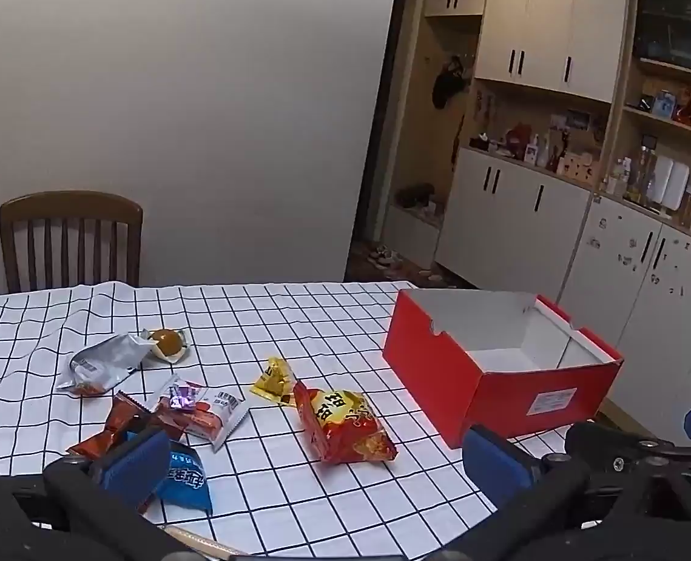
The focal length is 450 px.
In the depth comparison of the surface at (564, 87) and the surface at (279, 458), the closer one is the surface at (279, 458).
In this image, the depth of the surface at (685, 322) is roughly 1.57 m.
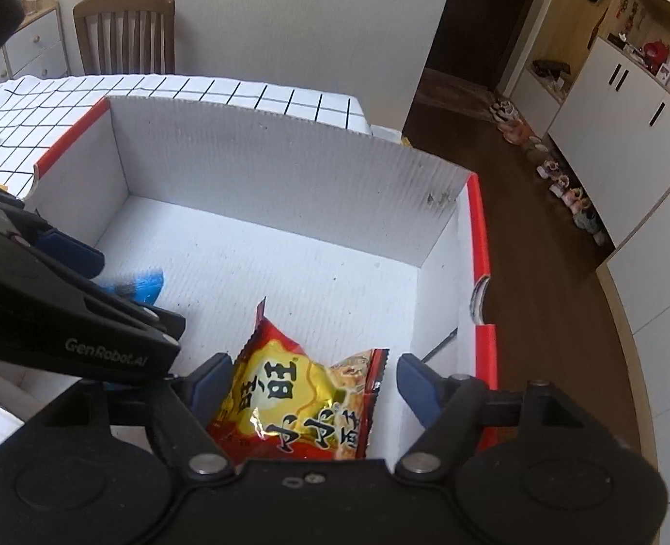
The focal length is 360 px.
In the depth comparison of the surface at (545, 485) and the surface at (499, 281), the closer one is the surface at (545, 485).
In this image, the depth of the surface at (435, 334) is roughly 0.22 m.
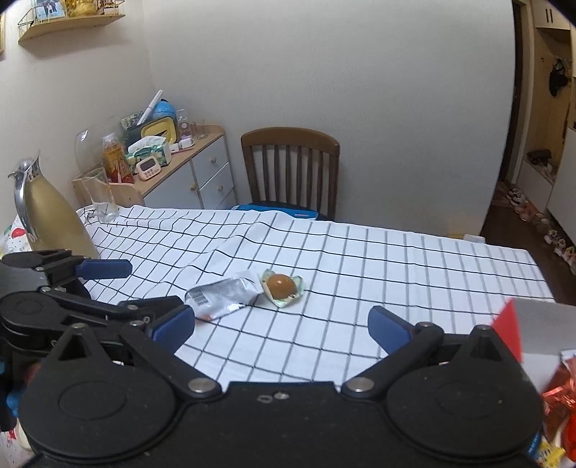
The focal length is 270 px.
In the depth comparison of the surface at (355, 242) and the surface at (191, 108), the closer one is the surface at (355, 242).
In this image, the depth of the surface at (414, 146) is roughly 0.97 m.
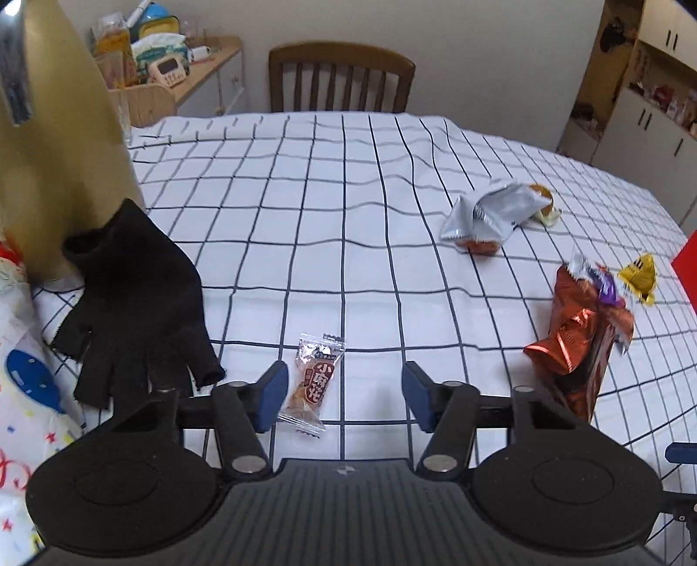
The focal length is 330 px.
In the depth comparison of the surface at (344, 339) and the surface at (245, 18), the closer one is the surface at (344, 339).
In this image, the depth of the surface at (425, 166) is roughly 0.35 m.
